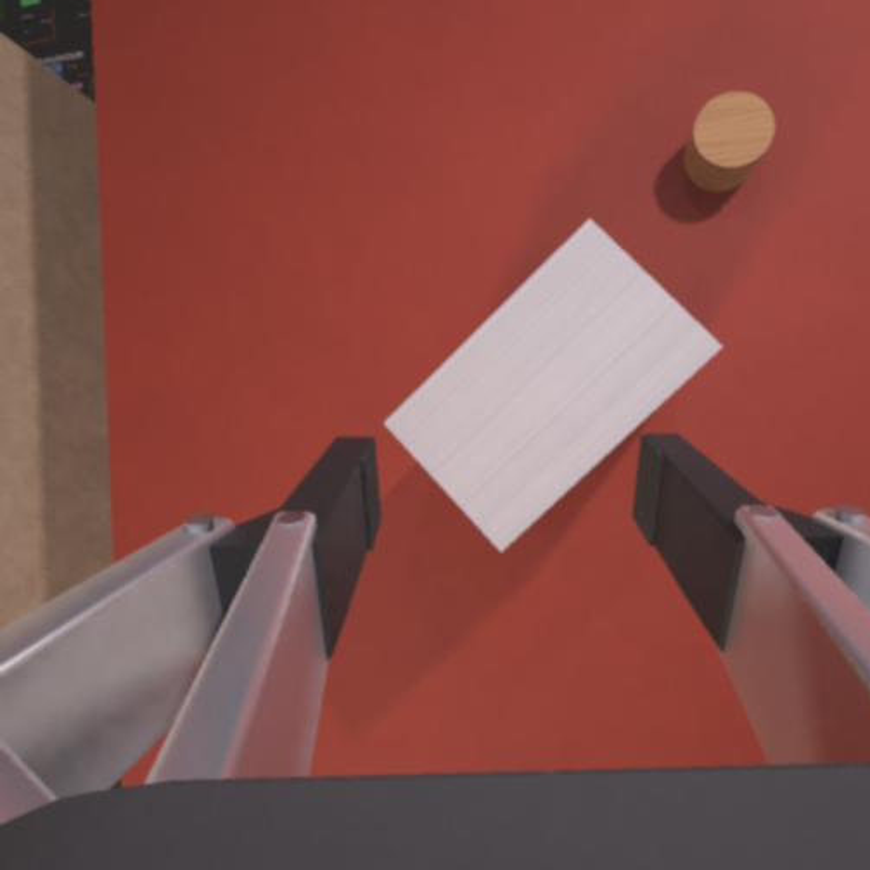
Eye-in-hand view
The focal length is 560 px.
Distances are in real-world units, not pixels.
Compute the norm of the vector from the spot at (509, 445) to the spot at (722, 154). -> about 19 cm
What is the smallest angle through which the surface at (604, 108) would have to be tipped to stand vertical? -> about 90 deg
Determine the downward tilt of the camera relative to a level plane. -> about 75 deg
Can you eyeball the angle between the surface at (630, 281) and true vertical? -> about 90 deg
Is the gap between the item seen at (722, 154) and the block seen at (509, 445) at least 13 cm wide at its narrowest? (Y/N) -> N
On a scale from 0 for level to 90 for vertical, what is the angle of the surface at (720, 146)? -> about 0 deg
